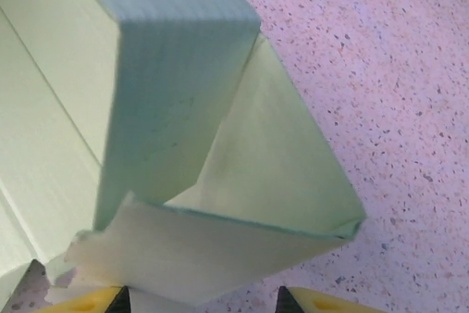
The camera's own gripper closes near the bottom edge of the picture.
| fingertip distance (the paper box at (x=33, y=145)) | 10.1cm |
